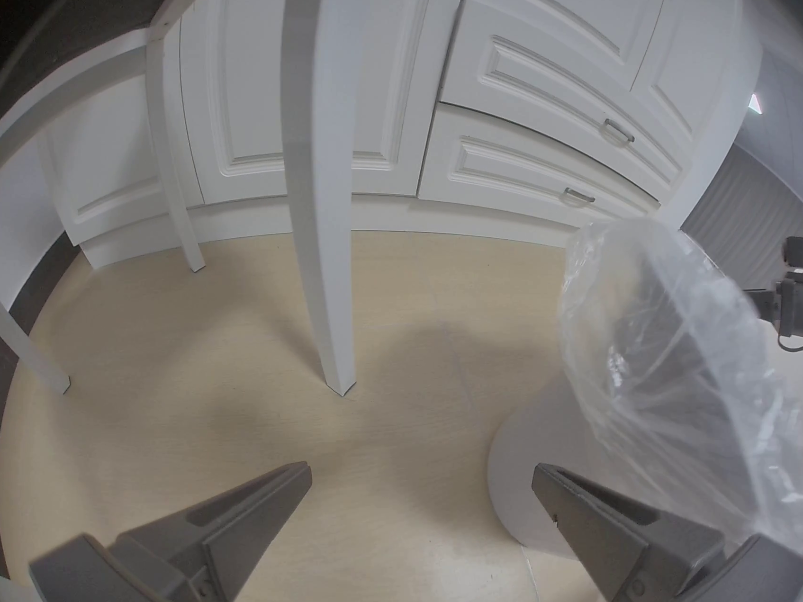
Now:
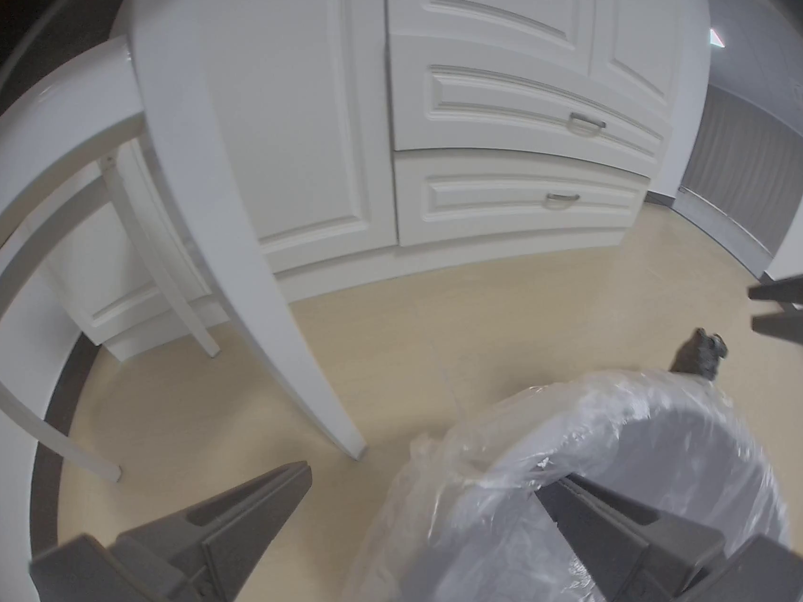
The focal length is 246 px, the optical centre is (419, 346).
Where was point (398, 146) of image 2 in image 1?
[443, 97]
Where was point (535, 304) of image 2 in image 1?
[537, 286]
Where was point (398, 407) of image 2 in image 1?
[393, 349]
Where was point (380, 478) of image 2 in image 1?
[364, 418]
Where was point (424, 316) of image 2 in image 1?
[429, 270]
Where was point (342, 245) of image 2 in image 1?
[361, 182]
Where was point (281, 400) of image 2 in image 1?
[264, 323]
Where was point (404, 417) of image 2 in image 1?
[398, 360]
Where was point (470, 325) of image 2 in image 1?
[473, 288]
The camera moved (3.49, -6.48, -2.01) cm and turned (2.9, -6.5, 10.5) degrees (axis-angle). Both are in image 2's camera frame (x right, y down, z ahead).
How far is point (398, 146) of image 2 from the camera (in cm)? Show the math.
In image 1: (443, 97)
Lens distortion: too large to triangulate
Estimated depth ≈ 31.6 cm
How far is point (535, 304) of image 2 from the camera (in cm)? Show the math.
In image 1: (537, 286)
Lens distortion: too large to triangulate
Estimated depth ≈ 48.2 cm
